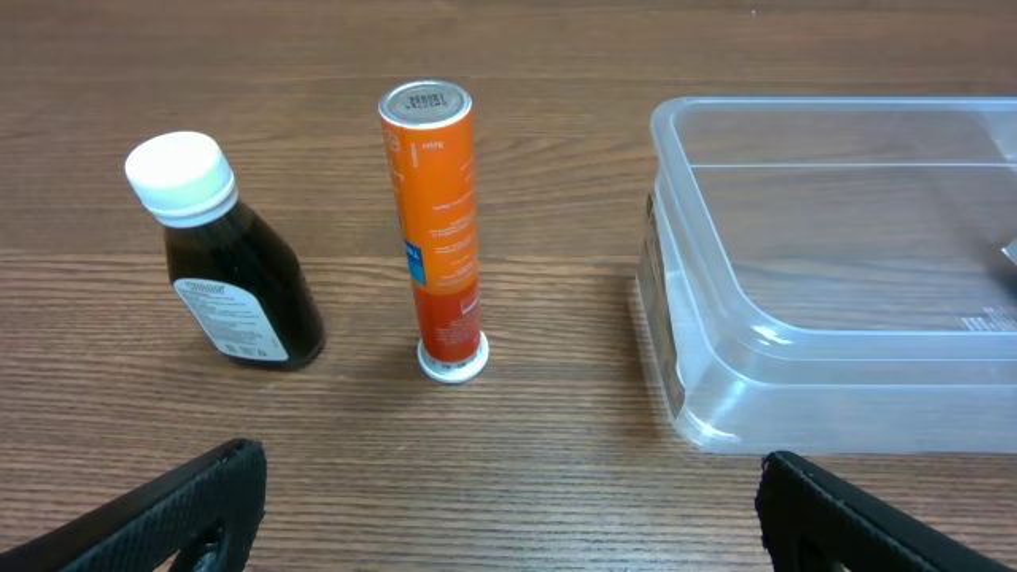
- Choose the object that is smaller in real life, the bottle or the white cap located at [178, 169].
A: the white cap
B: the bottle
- A
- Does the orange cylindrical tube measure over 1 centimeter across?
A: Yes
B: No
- A
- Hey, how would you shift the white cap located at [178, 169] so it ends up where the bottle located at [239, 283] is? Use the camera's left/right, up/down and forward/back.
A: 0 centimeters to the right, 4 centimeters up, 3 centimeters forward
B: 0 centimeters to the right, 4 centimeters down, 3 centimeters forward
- B
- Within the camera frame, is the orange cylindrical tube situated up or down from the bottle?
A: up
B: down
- A
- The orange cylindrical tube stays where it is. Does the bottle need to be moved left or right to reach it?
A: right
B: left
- A
